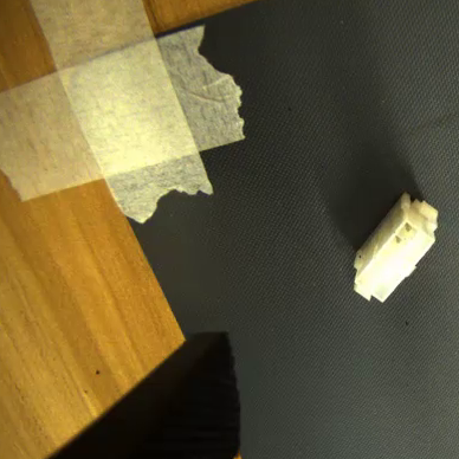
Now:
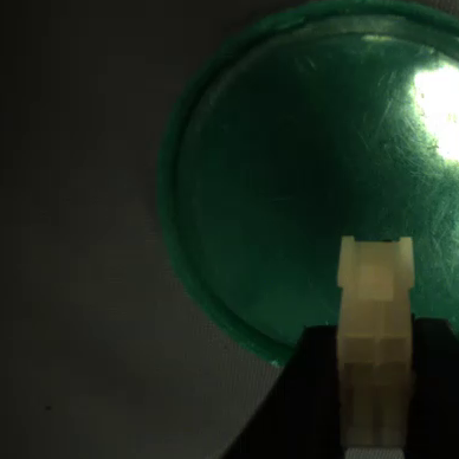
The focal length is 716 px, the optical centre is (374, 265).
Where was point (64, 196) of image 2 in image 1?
out of view
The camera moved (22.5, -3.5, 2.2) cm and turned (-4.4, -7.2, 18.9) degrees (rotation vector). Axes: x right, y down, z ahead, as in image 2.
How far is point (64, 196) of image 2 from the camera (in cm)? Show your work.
In image 1: out of view, so can't triangulate
Estimated depth ≈ 20.3 cm
